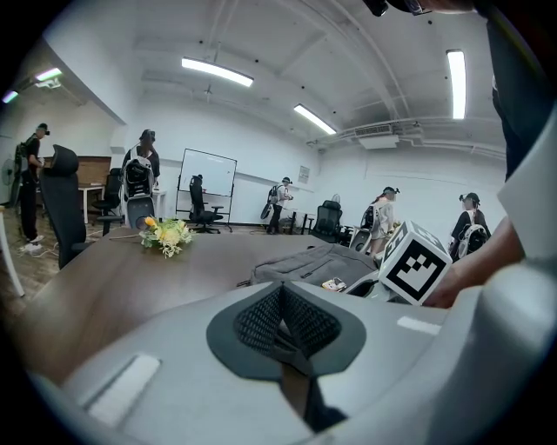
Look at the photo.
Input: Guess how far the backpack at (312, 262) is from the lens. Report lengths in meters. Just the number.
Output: 0.41
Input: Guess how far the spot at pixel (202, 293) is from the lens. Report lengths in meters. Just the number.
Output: 0.25
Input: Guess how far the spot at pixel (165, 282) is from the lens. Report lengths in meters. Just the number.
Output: 0.23
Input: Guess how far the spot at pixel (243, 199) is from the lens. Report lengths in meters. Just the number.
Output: 3.44
